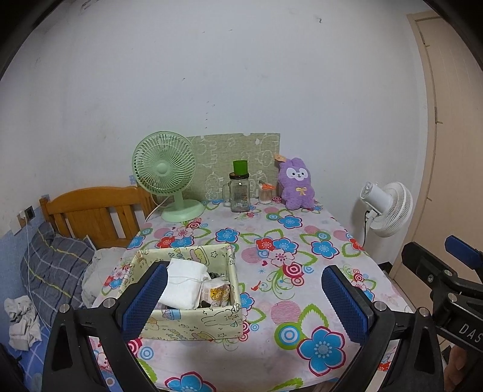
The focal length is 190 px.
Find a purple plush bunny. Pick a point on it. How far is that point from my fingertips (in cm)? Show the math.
Where the fingertips would meet: pixel (243, 259), depth ≈ 13.1 cm
Purple plush bunny: pixel (296, 184), depth ≈ 68.9 cm
Ahead = object depth − fingertip depth = 68.9 − 13.1 = 55.8 cm
Right of the fingertips ≈ 20.3 cm
Down from the fingertips ≈ -13.7 cm
Distance = √(ahead² + right² + down²) = √(55.8² + 20.3² + (-13.7)²) = 60.9 cm
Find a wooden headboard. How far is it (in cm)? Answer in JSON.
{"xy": [90, 211], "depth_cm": 74.6}
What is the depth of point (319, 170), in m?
0.796
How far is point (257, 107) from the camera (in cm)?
66.4
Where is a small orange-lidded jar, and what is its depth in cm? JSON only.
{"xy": [265, 194], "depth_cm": 74.3}
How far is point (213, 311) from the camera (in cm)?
21.4
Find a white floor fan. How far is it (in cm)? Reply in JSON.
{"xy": [386, 208], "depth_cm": 68.3}
